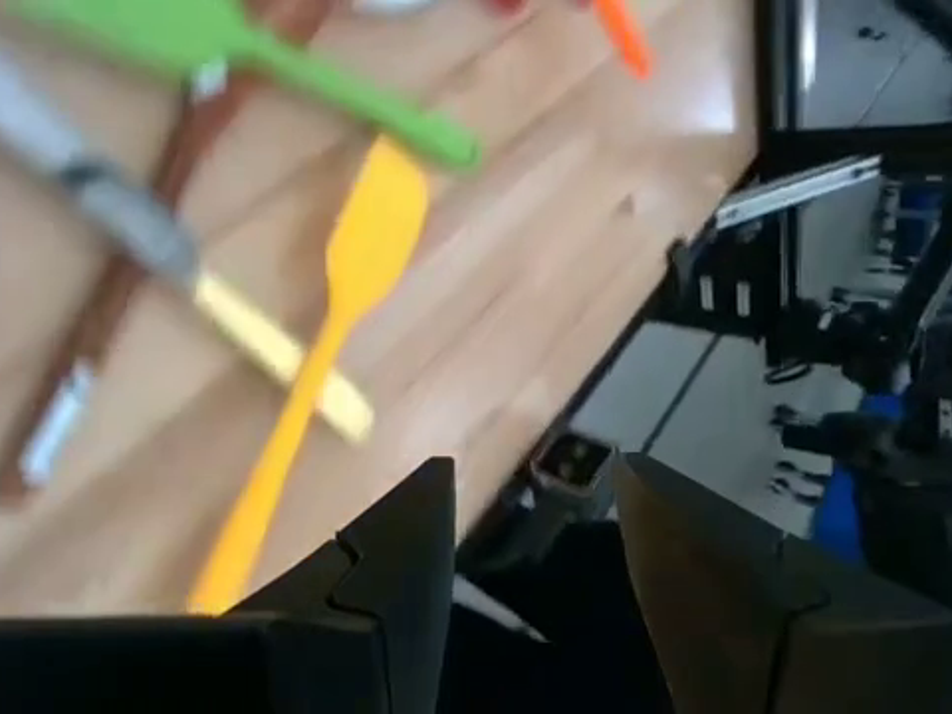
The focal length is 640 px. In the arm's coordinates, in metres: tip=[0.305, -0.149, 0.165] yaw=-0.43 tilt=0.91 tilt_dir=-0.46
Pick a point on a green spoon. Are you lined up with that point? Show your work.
Green spoon: pixel (169, 32)
Spot straight below the gripper: (97, 312)
Offset right in the picture ≈ 0.033 m
Offset up in the picture ≈ 0.082 m
Picture right, in the arm's axes = (cos(yaw), sin(yaw)) = (cos(-0.43), sin(-0.43)) = (0.909, -0.417)
Picture up, in the arm's axes = (-sin(yaw), cos(yaw)) = (0.417, 0.909)
Move = offset right × picture right + offset up × picture up = 0.033 × (0.909, -0.417) + 0.082 × (0.417, 0.909) = (0.064, 0.061) m
Goal = tip + move = (0.305, -0.149) + (0.064, 0.061) = (0.369, -0.088) m
Length of the move = √(0.064² + 0.061²) = 0.088 m
Lined up (within 0.02 m)? 0.088 ≥ 0.02, so no
